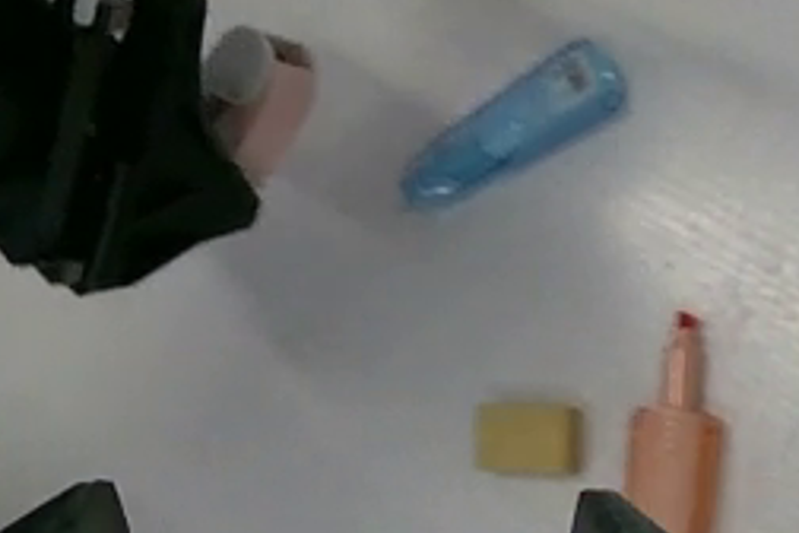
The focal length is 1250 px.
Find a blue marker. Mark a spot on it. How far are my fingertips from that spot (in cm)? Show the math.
Where the fingertips would meet: at (339, 516), depth ≈ 14.9 cm
Blue marker: at (575, 87), depth ≈ 40.9 cm
Forward = object depth − fingertip depth = 40.9 − 14.9 = 26.0 cm
Right of the fingertips ≈ 6.7 cm
Down from the fingertips ≈ -10.7 cm
Total distance = √(forward² + right² + down²) = √(26.0² + 6.7² + (-10.7)²) = 28.9 cm
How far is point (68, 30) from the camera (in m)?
0.33
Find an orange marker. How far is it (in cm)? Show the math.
Position in the image: (673, 436)
Edges: (633, 428), (725, 437)
Size in pixels = √((725 − 633)² + (437 − 428)²) = 92 px
Actual size ≈ 2.8 cm
Distance = focal length × actual size / size in pixels = 1250 × 2.8 / 92 = 38.0 cm
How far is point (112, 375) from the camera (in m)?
0.51
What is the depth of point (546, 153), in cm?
42.4
